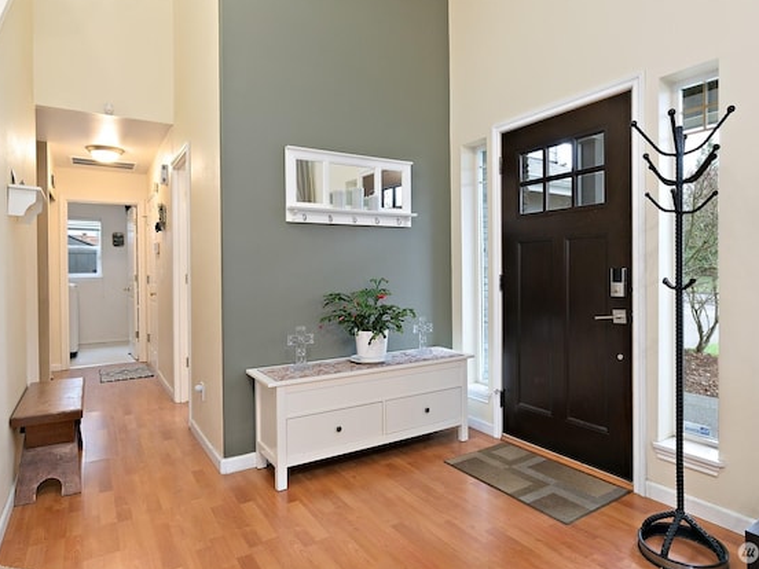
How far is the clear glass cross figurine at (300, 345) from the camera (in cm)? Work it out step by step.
Opposite edges: (300, 325), (300, 365)
Real size ≈ 25.7 cm
Size in pixels = 365 - 325 = 40 px
Focal length ≈ 490 px
Distance = focal length · real size / size in pixels = 490 · 25.7 / 40 = 314.8 cm
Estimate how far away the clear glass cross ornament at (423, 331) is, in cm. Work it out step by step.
Opposite edges: (426, 318), (418, 349)
Real size ≈ 24.3 cm
Size in pixels = √((426 - 418)² + (349 - 318)²) = 32 px
Distance = focal length · real size / size in pixels = 490 · 24.3 / 32 = 372.1 cm
